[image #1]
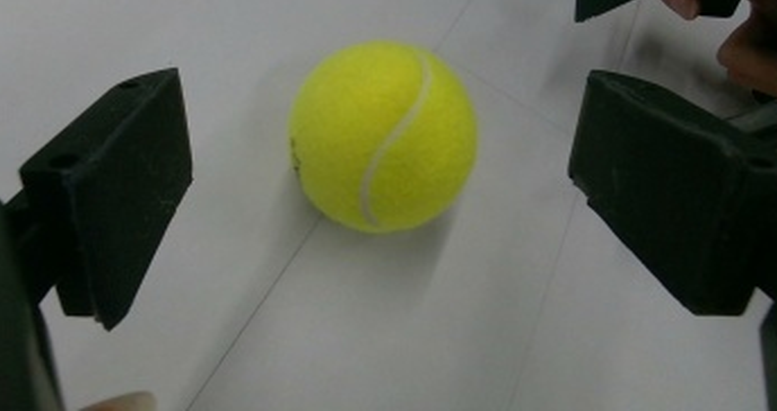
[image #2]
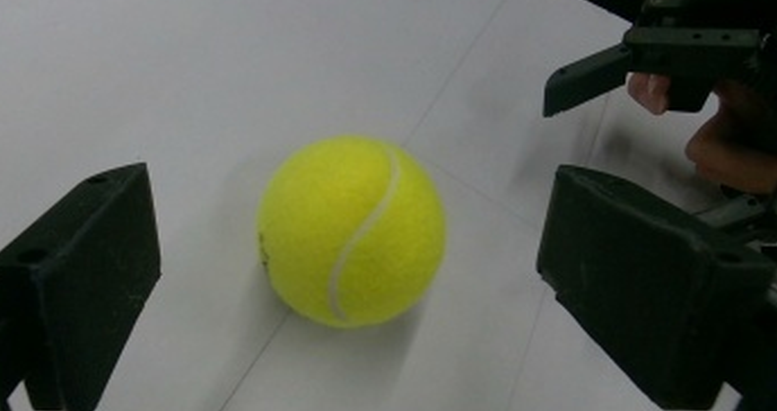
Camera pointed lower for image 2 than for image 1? no
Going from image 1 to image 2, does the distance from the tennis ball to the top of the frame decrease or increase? increase
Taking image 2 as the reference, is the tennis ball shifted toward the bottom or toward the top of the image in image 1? toward the top
